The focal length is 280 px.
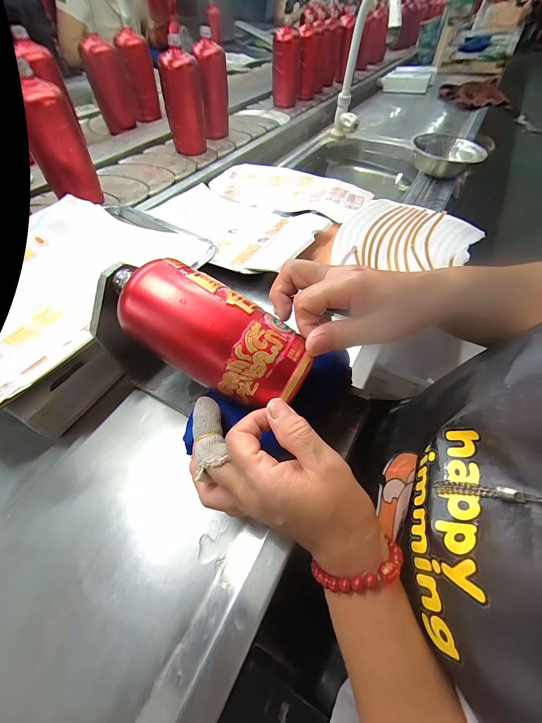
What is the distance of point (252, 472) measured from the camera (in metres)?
0.173

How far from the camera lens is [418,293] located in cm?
20.0

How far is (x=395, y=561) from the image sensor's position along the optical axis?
0.172 metres

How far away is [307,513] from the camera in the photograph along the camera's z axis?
6.43 inches

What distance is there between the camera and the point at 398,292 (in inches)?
7.68

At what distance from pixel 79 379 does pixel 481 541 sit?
0.352m

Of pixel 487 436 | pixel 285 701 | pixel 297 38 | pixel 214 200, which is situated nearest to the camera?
pixel 487 436

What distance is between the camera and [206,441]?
0.203m

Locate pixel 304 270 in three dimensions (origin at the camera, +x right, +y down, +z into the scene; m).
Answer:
(0.026, -0.072, 0.223)

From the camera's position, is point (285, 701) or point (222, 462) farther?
point (285, 701)

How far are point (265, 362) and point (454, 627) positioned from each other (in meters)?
0.183

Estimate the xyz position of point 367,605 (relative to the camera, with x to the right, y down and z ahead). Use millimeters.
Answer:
(56, 142, 163)

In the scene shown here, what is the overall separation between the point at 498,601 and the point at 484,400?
102 mm

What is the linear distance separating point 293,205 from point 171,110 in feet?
1.285

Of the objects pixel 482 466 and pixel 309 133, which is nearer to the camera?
pixel 482 466

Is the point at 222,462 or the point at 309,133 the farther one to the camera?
the point at 309,133

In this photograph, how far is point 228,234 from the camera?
1.732 feet

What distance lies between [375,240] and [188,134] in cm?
54.8

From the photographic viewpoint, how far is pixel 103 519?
0.253 meters

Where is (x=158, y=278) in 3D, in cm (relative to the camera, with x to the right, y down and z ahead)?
(-9.4, -6.9, 23.5)

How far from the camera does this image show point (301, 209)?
0.562 m

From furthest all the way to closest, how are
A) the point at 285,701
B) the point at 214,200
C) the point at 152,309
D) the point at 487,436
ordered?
1. the point at 214,200
2. the point at 285,701
3. the point at 152,309
4. the point at 487,436

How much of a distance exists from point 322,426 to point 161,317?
7.25 inches
